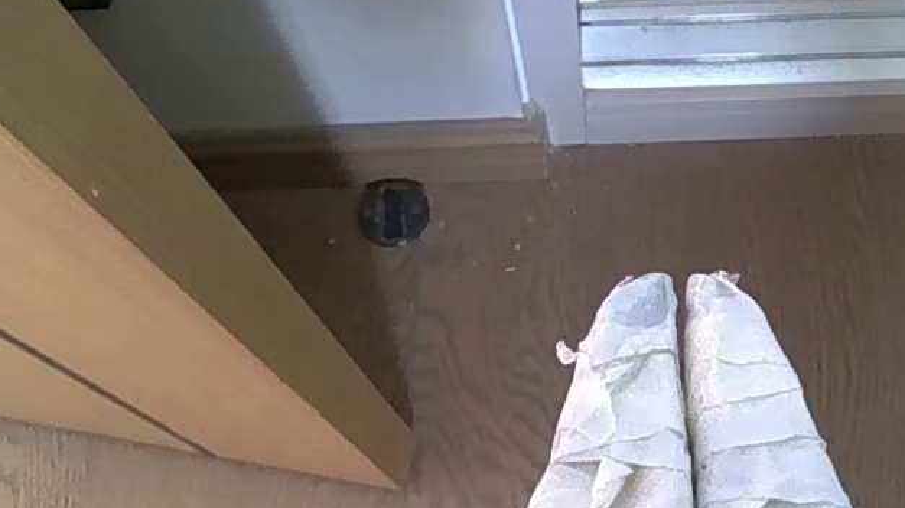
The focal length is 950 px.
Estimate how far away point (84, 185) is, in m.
0.299
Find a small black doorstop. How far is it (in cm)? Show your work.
Position in the image: (393, 212)
Edges: (357, 212), (430, 212)
Apparent size = 430 - 357 = 73 px
Physical size: about 6.4 cm
Distance = focal length * physical size / apparent size = 950 * 6.4 / 73 = 83.3 cm
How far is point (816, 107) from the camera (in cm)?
80.7
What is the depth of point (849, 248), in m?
0.804
